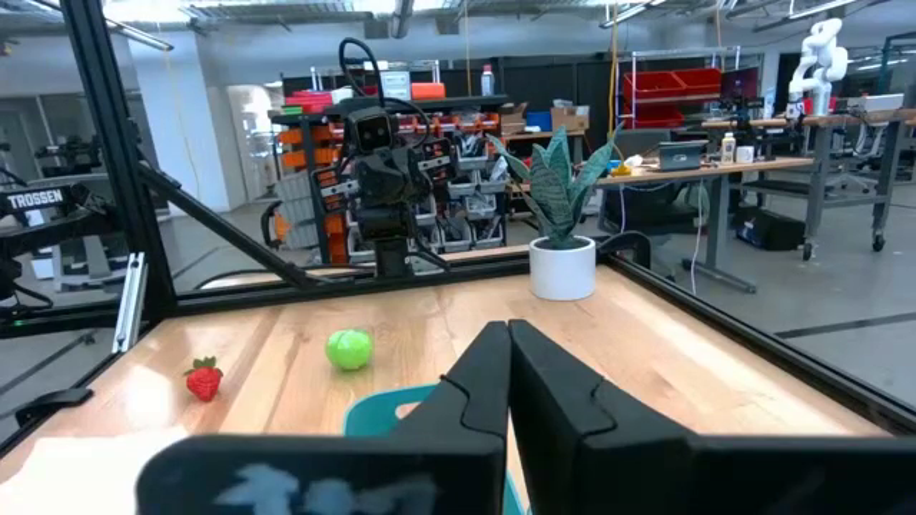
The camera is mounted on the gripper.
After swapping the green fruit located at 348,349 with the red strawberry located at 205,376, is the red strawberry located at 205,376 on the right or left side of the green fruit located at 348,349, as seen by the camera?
Right.
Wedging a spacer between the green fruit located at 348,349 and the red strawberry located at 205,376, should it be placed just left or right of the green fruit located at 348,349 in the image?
Left.
